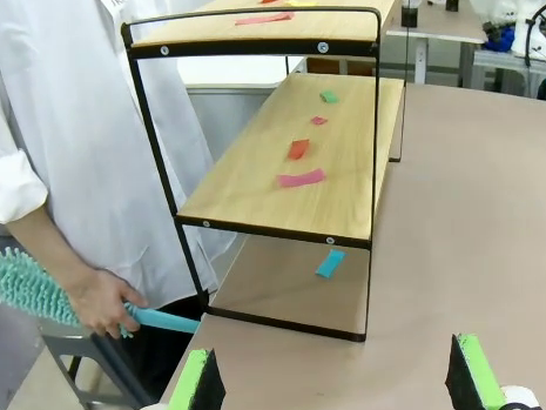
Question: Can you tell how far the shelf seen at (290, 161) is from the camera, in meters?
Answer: Approximately 0.490 meters.

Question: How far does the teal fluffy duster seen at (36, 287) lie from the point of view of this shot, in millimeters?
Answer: Approximately 645 millimeters.

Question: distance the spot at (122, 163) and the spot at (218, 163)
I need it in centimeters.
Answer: Approximately 19.9 centimeters.

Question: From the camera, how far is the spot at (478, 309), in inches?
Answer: Approximately 19.0 inches.

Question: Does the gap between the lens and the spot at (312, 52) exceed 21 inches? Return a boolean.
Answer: False

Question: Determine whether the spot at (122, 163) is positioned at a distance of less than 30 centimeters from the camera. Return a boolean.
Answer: False

